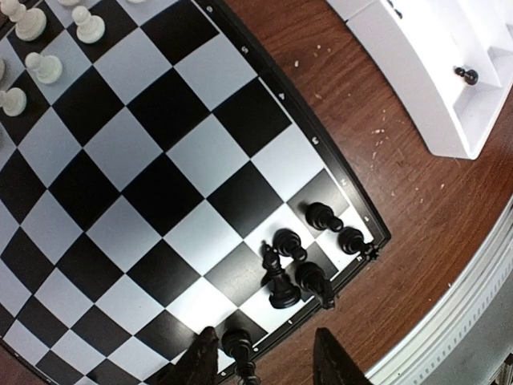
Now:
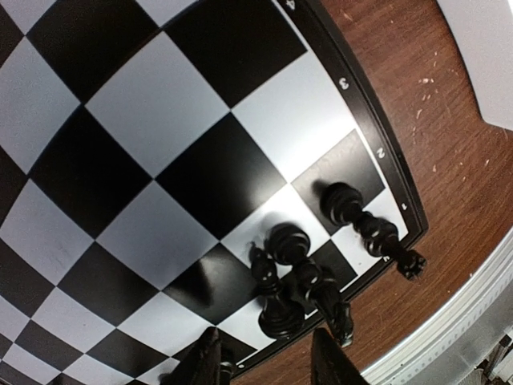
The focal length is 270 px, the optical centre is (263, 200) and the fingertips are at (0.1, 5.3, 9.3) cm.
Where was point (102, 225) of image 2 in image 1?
[168, 228]
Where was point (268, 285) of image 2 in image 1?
[274, 269]
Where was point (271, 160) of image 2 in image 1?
[273, 188]
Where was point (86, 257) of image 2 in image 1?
[154, 250]
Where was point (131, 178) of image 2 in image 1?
[191, 198]
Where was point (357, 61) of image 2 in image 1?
[323, 126]
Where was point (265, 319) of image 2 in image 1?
[274, 295]
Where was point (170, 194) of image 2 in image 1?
[214, 208]
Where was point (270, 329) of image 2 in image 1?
[277, 300]
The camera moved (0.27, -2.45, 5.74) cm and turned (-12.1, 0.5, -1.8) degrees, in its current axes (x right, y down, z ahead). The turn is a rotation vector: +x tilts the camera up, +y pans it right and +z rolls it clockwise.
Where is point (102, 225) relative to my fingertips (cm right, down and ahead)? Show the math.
In image 1: (168, 228)
Lens distortion: too large to triangulate
Estimated depth ≈ 7.9 cm
Right of the camera ≈ -5.4 cm
Down from the camera ≈ 0.8 cm
From the fingertips = (right, down, depth) − fingertips = (-5.4, 0.8, 7.9) − (0.1, 5.3, 9.3) = (-5.5, -4.5, -1.4) cm
Between the fingers? no
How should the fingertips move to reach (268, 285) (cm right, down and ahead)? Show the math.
In image 1: (274, 269)
Lens distortion: small
With the camera's turn undone = (274, 269) rotated by (12.1, -0.5, 1.8) degrees = (270, 211)
Parallax in y = 211 − 285 = -74 px
Pixels from centre = 211 − 200 = 11 px
Depth = (focal length × move down − pixels from centre × move ahead) ÷ parallax = (270 × (-2.45) − 11 × 5.74) ÷ (-74) = (-661.5 − 63.14) ÷ (-74) = -724.64 ÷ (-74) = 9.8 cm
Right of the camera = (x − centre x) × depth ÷ focal length = (268 − 263) × 9.8 ÷ 270 = 0.2 cm
Down from the camera = (y − centre y) × depth ÷ focal length = (285 − 200) × 9.8 ÷ 270 = 3.1 cm
From the fingertips = (right, down, depth) − fingertips = (0.2, 3.1, 9.8) − (0.1, 5.3, 9.3) = (0.1, -2.2, 0.5) cm
Between the fingers? maybe
